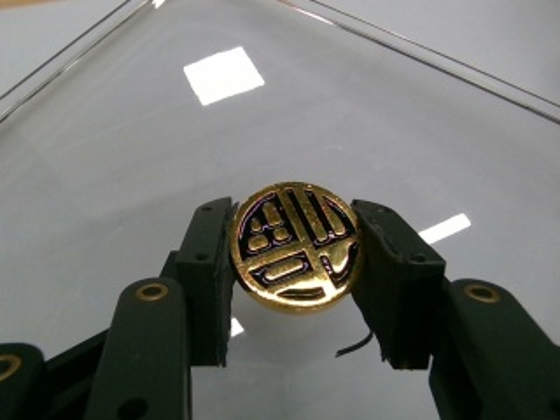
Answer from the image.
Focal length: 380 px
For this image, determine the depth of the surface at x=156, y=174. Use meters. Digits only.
0.154
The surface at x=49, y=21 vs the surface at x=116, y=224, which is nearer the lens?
surface at x=116, y=224
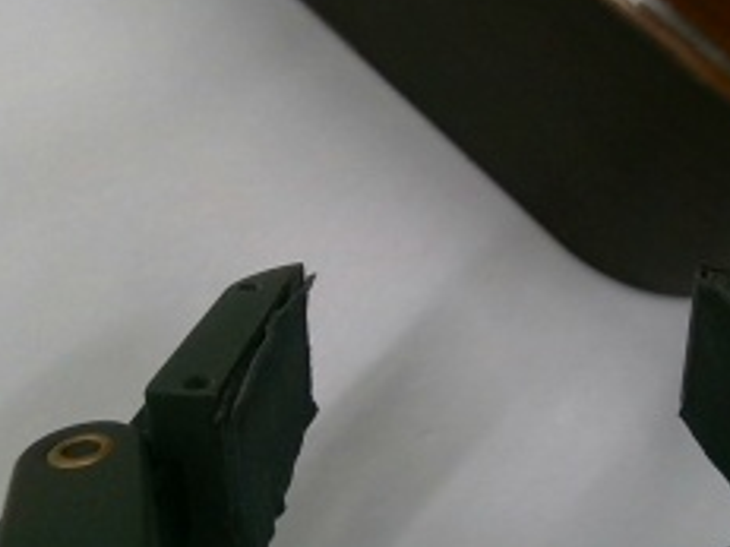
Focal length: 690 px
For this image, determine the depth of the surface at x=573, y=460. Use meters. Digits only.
0.140
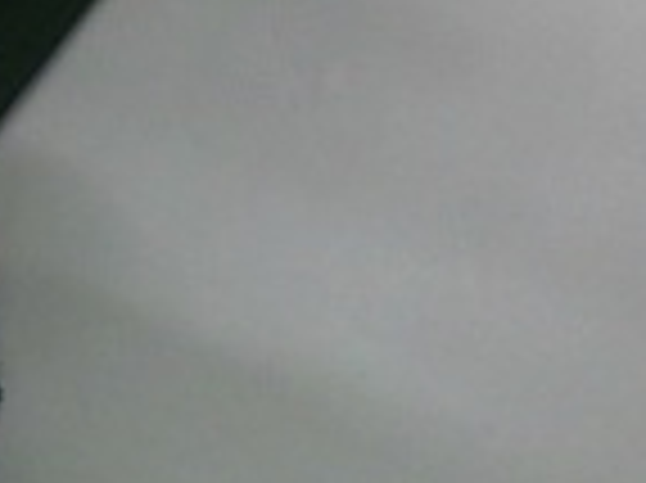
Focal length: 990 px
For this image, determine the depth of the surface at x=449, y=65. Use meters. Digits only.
0.109
